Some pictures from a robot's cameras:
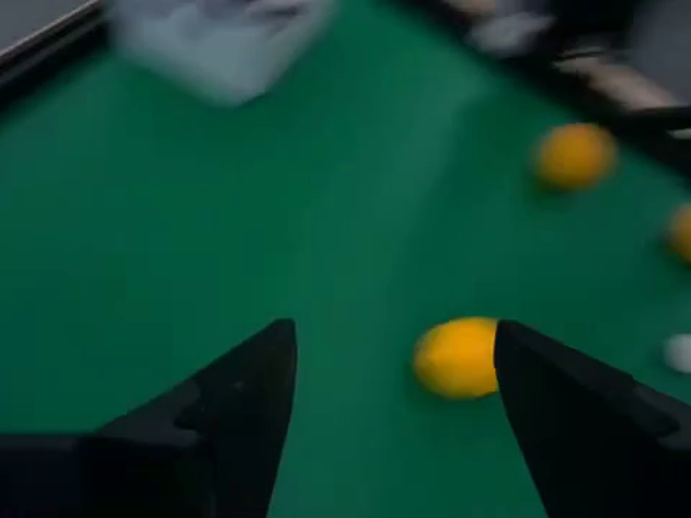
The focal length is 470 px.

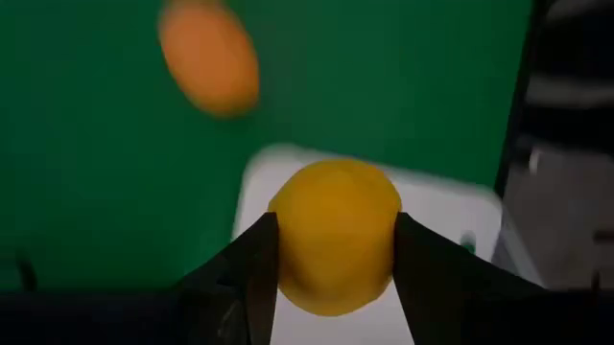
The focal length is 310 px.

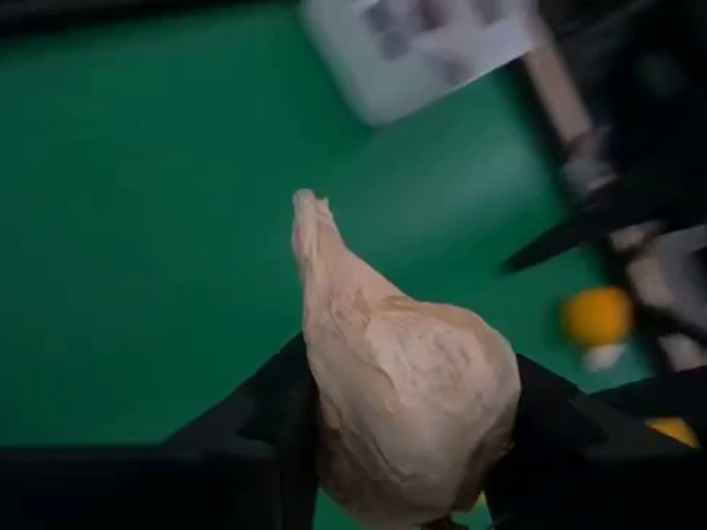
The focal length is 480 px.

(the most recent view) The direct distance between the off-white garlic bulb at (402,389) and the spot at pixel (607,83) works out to 7.1 inches.
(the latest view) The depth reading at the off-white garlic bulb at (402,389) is 2.9 inches.
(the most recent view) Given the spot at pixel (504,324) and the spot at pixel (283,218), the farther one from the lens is the spot at pixel (504,324).
